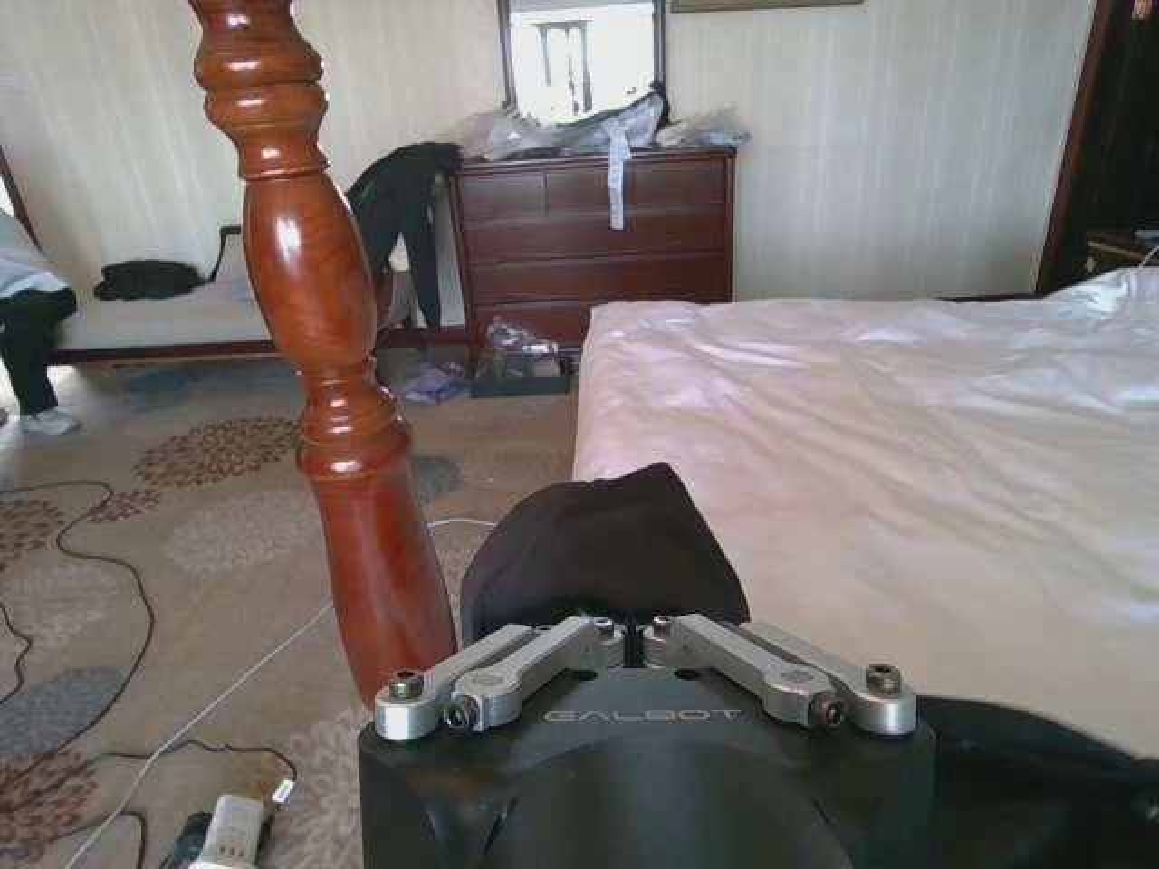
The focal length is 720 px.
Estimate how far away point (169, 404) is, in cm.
307.4
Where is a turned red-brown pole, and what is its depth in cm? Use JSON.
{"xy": [259, 73], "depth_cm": 41.4}
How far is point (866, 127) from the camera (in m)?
3.226
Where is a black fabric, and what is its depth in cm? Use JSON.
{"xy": [29, 315], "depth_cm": 276.7}
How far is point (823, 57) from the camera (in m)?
3.108
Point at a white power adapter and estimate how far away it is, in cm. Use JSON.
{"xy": [236, 828], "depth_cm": 110.8}
